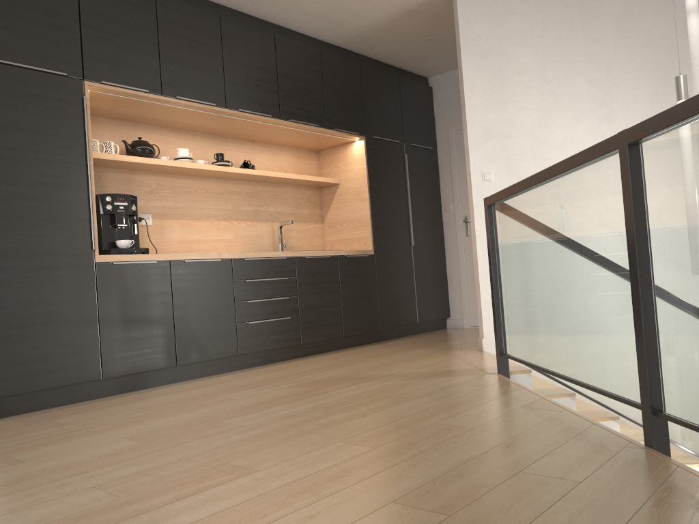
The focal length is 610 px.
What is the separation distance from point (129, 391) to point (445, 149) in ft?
13.5

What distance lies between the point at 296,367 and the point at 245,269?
80 centimetres

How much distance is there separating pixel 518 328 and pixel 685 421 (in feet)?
4.57

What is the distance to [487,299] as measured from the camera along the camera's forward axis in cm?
440

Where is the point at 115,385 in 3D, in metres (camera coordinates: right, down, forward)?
(-1.42, 0.75, 3.67)

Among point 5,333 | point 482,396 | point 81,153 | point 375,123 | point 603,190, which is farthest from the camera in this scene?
point 375,123

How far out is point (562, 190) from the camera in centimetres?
245

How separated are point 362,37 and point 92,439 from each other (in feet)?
13.3

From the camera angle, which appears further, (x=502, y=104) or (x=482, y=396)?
(x=502, y=104)

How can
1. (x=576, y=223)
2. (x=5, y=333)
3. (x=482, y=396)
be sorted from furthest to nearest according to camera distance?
1. (x=5, y=333)
2. (x=482, y=396)
3. (x=576, y=223)

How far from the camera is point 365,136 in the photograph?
559 centimetres

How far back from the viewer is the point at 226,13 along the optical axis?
4.53m

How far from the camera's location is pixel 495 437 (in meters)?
2.13

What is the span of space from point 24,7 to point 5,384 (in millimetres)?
2075

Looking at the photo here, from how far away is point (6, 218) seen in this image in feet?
10.6

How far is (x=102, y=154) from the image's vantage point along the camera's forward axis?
4.02 m

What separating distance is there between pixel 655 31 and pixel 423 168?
7.94 ft

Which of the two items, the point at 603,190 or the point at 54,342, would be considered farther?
the point at 54,342

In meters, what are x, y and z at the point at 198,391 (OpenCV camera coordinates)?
(-0.88, 0.76, 3.56)

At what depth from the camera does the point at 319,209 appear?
5.91 m

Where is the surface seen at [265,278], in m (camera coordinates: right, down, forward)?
(-0.63, 0.12, 4.55)

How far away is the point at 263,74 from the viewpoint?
4.69 metres

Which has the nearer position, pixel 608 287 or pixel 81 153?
pixel 608 287
